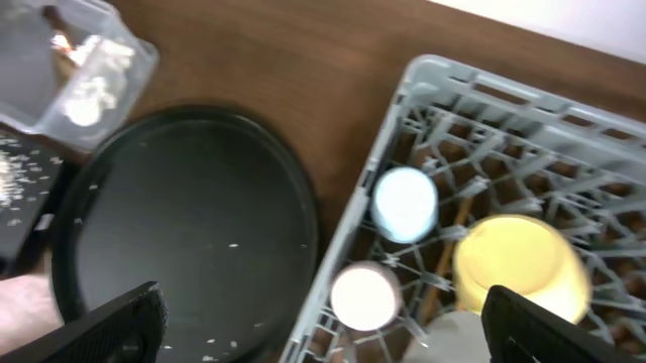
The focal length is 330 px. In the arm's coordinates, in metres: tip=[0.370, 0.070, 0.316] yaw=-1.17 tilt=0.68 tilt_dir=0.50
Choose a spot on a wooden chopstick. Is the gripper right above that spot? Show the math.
Wooden chopstick: at (443, 262)
Going straight down, the gripper lands at: (339, 275)
Gap right in the picture: about 0.117 m
Gap up in the picture: about 0.013 m
Picture right, in the arm's axes = (cos(yaw), sin(yaw)) = (cos(-1.17), sin(-1.17)) = (0.390, -0.921)
Picture up, in the arm's axes = (-sin(yaw), cos(yaw)) = (0.921, 0.390)
Move = gap right * picture right + gap up * picture up = 0.117 * (0.390, -0.921) + 0.013 * (0.921, 0.390) = (0.058, -0.103) m
Goal = tip + move = (0.370, 0.070) + (0.058, -0.103) = (0.428, -0.033) m
Length of the move = sqrt(0.058^2 + (-0.103)^2) = 0.118 m
Lined up (within 0.02 m)? 0.118 >= 0.02, so no
